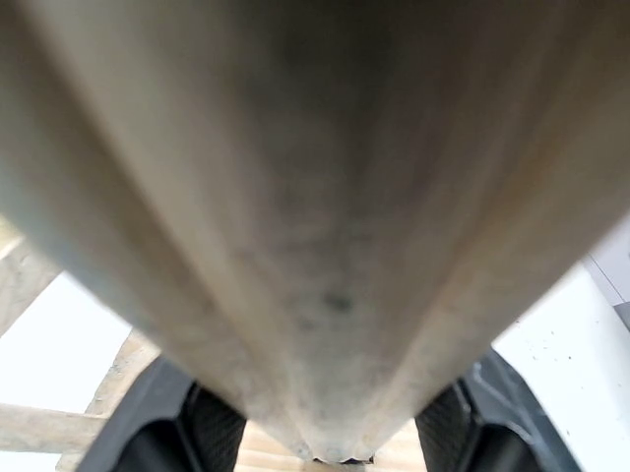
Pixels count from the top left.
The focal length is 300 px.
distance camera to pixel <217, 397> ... 6.3cm
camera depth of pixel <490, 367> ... 6.0cm
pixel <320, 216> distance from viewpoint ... 3.8cm
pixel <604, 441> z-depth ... 16.5cm
